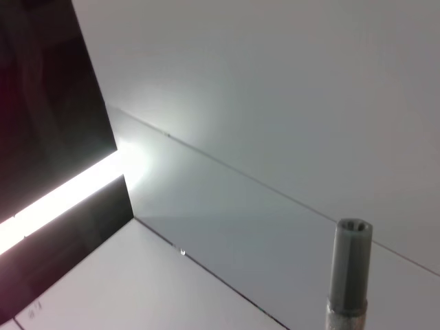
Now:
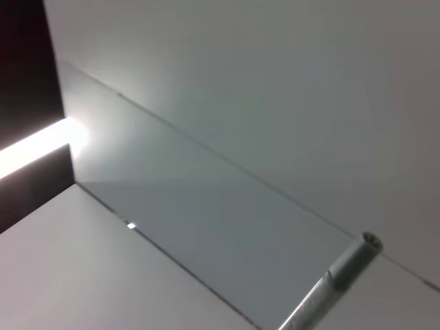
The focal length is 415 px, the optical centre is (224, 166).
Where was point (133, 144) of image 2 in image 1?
[184, 179]
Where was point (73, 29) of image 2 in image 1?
[118, 76]
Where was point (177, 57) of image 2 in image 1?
[219, 96]
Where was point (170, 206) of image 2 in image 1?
[226, 238]
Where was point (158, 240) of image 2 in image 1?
[217, 271]
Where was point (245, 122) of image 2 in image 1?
[294, 154]
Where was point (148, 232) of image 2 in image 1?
[206, 263]
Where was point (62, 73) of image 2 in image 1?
[112, 118]
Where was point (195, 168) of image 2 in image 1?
[247, 201]
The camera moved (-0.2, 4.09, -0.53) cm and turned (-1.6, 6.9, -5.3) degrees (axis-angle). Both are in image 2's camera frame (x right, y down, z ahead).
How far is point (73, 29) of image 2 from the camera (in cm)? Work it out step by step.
Match in image 1: (118, 76)
Lens distortion: small
With the camera's turn undone = (118, 76) rotated by (1.6, -6.9, 5.3) degrees = (72, 48)
Disparity in y = 48 − 29 = 19 px
Pixels from centre = 48 − 166 = -118 px
Depth = (focal length × move down − pixels from centre × move ahead) ÷ disparity = (415 × 4.09 − (-118) × (-0.53)) ÷ 19 = (1697.35 − 62.54) ÷ 19 = 1634.81 ÷ 19 = 86.0 cm
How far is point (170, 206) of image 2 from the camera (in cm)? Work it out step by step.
Match in image 1: (226, 238)
Lens distortion: small
With the camera's turn undone = (226, 238) rotated by (1.6, -6.9, 5.3) degrees = (170, 224)
Disparity in y = 224 − 206 = 18 px
Pixels from centre = 224 − 166 = 58 px
Depth = (focal length × move down − pixels from centre × move ahead) ÷ disparity = (415 × 4.09 − 58 × (-0.53)) ÷ 18 = (1697.35 − (-30.74)) ÷ 18 = 1728.09 ÷ 18 = 96.0 cm
